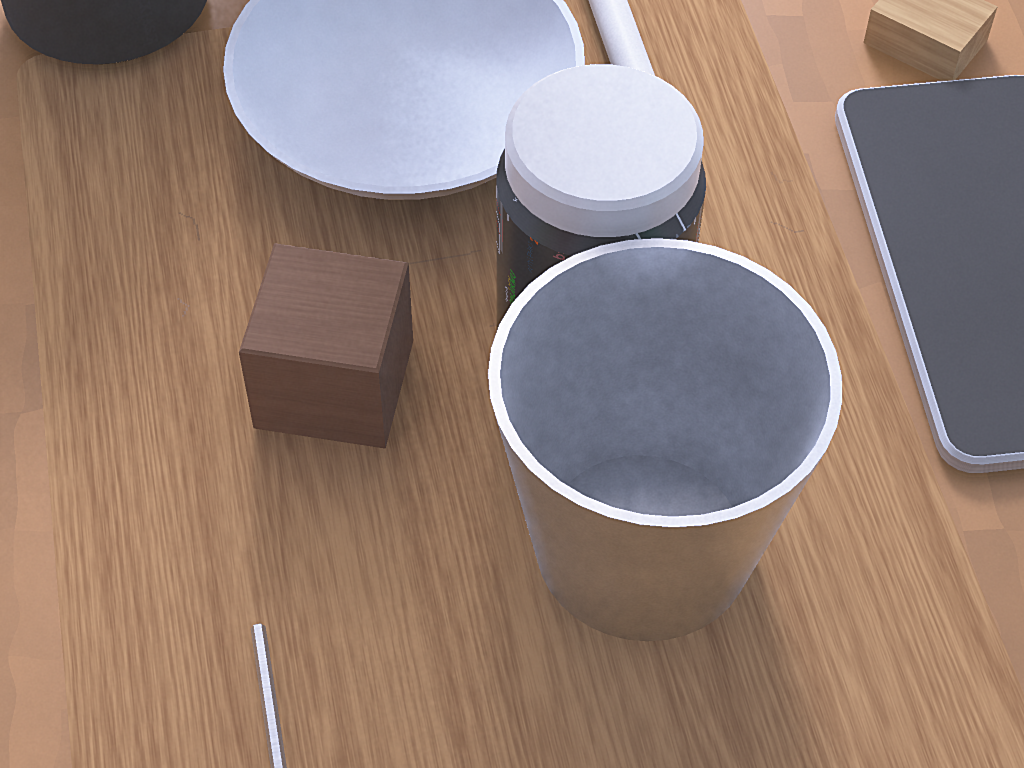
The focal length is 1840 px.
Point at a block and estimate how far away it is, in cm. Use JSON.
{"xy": [931, 33], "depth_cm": 65.2}
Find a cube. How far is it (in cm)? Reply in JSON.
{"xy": [328, 345], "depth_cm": 54.0}
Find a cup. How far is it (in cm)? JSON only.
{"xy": [659, 426], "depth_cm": 55.4}
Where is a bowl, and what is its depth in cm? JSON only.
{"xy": [392, 86], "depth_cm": 65.3}
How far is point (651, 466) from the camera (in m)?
0.561
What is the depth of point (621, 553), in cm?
47.3
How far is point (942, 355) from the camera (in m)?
0.581
